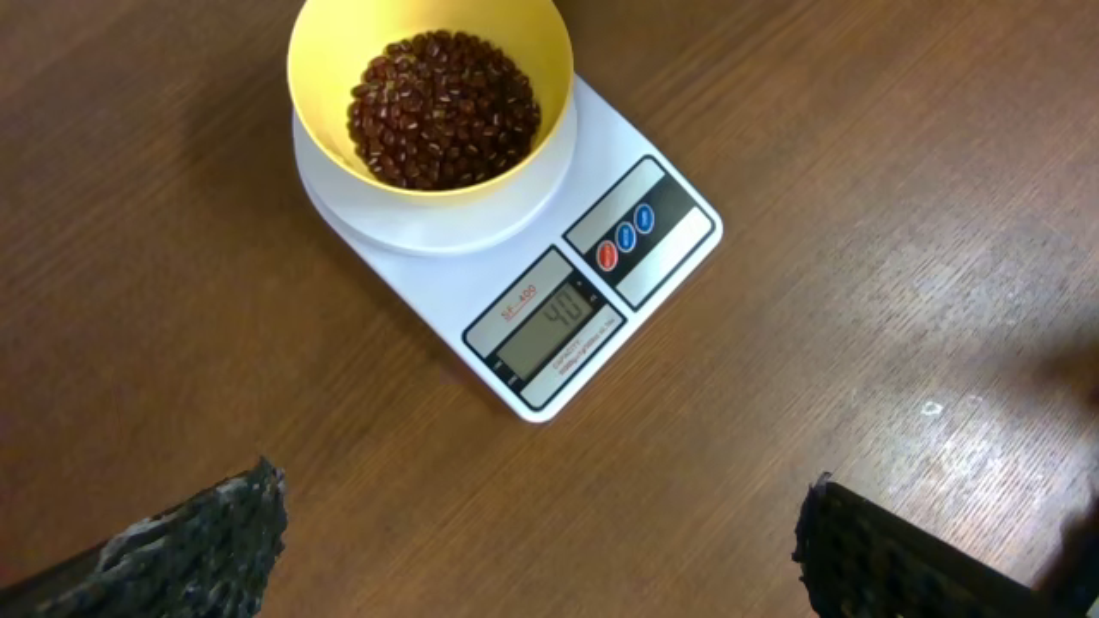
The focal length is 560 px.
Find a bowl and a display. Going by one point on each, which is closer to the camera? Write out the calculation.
Bowl: at (346, 28), depth ≈ 25.4 cm
Display: at (562, 315), depth ≈ 28.7 cm
Depths: 25.4 < 28.7
Answer: bowl
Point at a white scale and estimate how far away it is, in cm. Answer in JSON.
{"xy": [536, 272], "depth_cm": 28.7}
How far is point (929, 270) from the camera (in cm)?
32.6
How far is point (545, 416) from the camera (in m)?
0.28
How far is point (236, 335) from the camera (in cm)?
29.3
